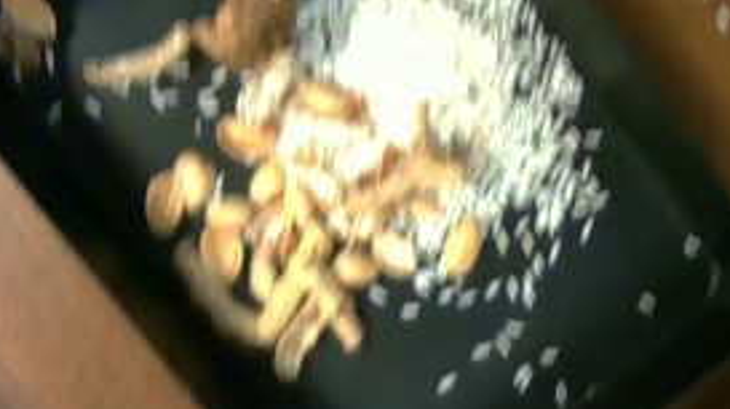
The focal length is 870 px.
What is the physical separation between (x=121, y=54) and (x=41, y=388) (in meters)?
0.12

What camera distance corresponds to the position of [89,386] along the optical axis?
339 millimetres

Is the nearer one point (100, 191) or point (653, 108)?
point (653, 108)

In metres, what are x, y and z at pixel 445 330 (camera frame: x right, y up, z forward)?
(0.031, -0.048, 0.328)

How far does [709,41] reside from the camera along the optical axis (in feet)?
1.06

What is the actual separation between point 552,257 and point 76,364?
0.18 metres

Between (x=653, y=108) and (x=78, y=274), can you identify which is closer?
(x=653, y=108)

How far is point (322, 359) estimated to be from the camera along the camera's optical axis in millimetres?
333

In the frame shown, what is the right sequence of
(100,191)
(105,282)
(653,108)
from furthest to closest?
(100,191)
(105,282)
(653,108)

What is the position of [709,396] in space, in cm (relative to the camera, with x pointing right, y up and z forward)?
(13.4, -7.5, 32.0)

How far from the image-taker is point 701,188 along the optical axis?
30.2 centimetres

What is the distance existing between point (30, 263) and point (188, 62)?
0.09 metres

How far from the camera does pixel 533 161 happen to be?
325mm

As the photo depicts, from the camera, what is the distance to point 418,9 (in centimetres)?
33.0

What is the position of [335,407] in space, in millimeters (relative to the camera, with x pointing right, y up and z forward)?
(-10, -76, 331)

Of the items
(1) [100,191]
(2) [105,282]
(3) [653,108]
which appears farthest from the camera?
(1) [100,191]

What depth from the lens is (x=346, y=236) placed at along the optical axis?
328mm

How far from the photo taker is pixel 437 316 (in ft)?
1.08

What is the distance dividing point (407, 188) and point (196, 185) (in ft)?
0.25

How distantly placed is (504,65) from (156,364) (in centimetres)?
17.0

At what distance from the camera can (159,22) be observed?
34.0 cm

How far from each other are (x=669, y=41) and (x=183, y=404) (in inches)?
9.05
